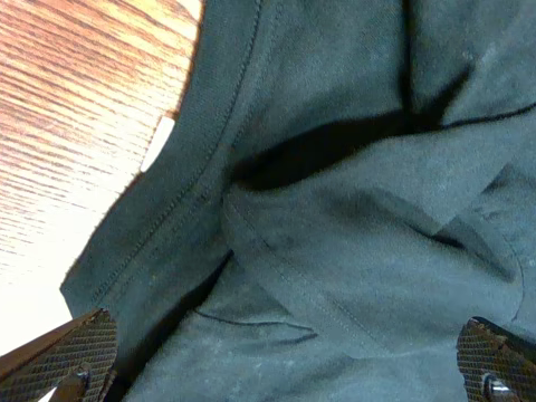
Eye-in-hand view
which direction should the robot hand go, and how much, to face the small white tag located at 162,132 straight on
In inches, please. Answer in JSON. Count left and up as positive. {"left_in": 2.1, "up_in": 1.3}
How much should the end effector move right or left, up or down, and forward or back to get to the fabric located at 389,191? In inches, please. Answer in JSON. Count left and up and forward as positive. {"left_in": -1.7, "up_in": 0.4, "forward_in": 2.6}
What distance along the pointing axis separates the jaws from the small white tag located at 162,132? In inches, please. Answer in JSON. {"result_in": 3.1}
